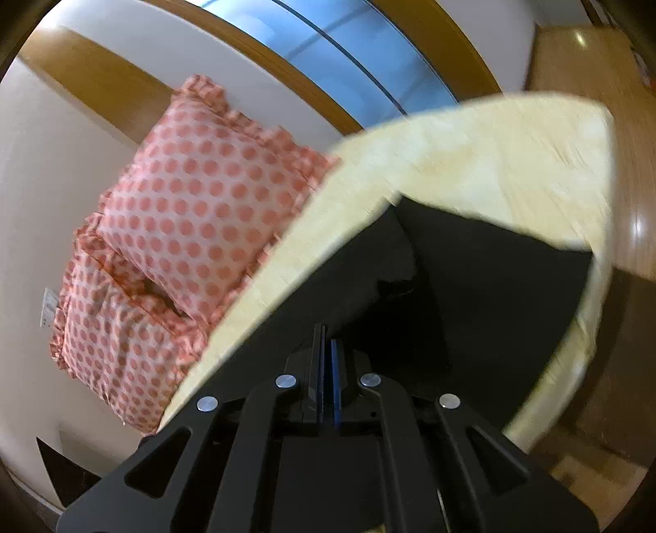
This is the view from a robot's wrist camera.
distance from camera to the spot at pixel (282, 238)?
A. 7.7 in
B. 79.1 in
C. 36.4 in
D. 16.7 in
D.
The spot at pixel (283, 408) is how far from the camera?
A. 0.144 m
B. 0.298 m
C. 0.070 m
C.
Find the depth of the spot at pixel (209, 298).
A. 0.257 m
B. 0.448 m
B.
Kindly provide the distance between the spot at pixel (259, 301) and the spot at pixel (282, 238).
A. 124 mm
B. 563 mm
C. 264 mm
A.
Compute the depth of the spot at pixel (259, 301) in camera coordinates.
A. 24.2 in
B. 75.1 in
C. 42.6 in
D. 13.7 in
D.
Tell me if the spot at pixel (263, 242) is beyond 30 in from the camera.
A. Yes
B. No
B.
